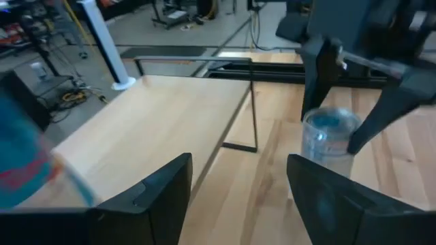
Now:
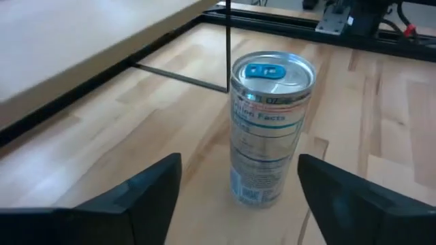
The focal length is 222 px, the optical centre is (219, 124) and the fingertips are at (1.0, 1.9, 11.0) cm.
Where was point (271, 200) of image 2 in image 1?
out of view
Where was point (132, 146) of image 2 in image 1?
[192, 217]
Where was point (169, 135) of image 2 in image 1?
[220, 201]
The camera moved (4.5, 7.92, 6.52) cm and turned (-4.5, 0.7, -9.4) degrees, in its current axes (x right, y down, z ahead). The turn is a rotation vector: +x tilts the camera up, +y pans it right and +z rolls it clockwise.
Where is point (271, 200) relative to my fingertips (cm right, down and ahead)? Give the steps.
Same point in image 1: out of view, so can't triangulate
Estimated depth: about 20.8 cm
Right of the camera = (x - centre x) * depth / focal length = (271 - 219) * 20.8 / 222 = 4.9 cm
Down from the camera = (y - centre y) * depth / focal length = (200 - 124) * 20.8 / 222 = 7.1 cm
From the fingertips = (right, down, depth) - fingertips = (4.9, 7.1, 20.8) - (1.0, 1.9, 11.0) = (3.9, 5.2, 9.8) cm
Between the fingers? no
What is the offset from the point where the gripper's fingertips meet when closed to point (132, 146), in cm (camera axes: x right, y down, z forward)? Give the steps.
Same point in image 1: (192, 217)
Lens distortion: small
Corrected for the turn = (192, 217) rotated by (4.5, -0.7, 9.4) degrees = (177, 192)
Disparity in y = 192 - 146 = 46 px
Pixels from centre = 192 - 124 = 68 px
Depth = (focal length * move down - pixels from centre * move ahead) / disparity = (222 * 7.92 - 68 * 6.52) / 46 = (1758.24 - 443.36) / 46 = 1314.88 / 46 = 28.6 cm
Right of the camera: about -11.4 cm
Down from the camera: about 2.9 cm
From the fingertips = (right, down, depth) - fingertips = (-11.4, 2.9, 28.6) - (1.0, 1.9, 11.0) = (-12.4, 1.0, 17.6) cm
Between the fingers? no
